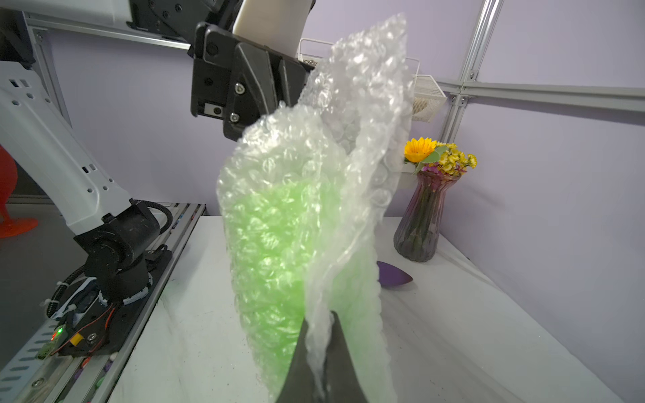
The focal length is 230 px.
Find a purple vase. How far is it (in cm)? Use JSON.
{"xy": [417, 231], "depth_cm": 55.5}
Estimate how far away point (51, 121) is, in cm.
28.2
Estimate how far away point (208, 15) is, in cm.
16.9
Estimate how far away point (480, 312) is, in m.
0.451
